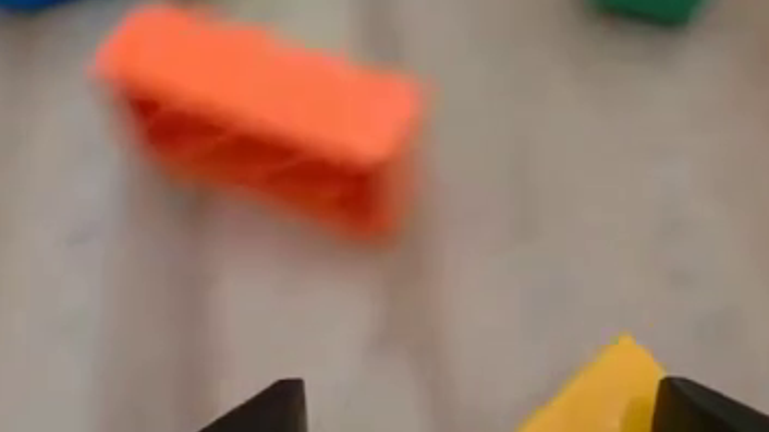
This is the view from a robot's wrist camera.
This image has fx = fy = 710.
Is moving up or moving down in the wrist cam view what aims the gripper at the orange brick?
up
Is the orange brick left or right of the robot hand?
left
